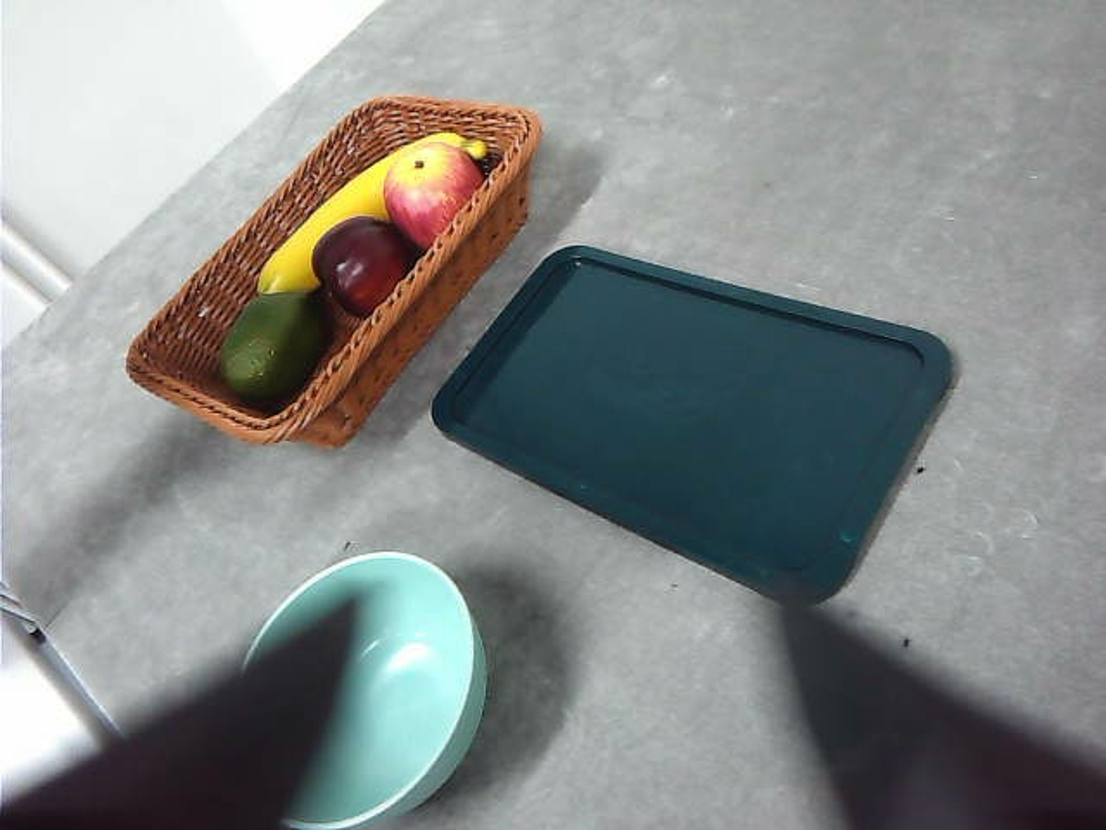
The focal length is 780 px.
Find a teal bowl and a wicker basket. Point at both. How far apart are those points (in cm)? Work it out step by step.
Teal bowl: at (408, 708), depth ≈ 38.0 cm
Wicker basket: at (175, 353), depth ≈ 54.4 cm
Gap across the image ≈ 26.9 cm
Depth gap = 54.4 − 38.0 = 16.4 cm
Distance = √(gap across the image² + depth gap²) = √(26.9² + 16.4²) = 31.5 cm
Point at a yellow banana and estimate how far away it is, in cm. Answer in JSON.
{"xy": [286, 272], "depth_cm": 54.0}
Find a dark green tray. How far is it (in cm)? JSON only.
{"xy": [735, 422], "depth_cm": 41.1}
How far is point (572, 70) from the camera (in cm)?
66.3
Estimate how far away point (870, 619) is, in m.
0.338
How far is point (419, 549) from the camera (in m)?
0.436
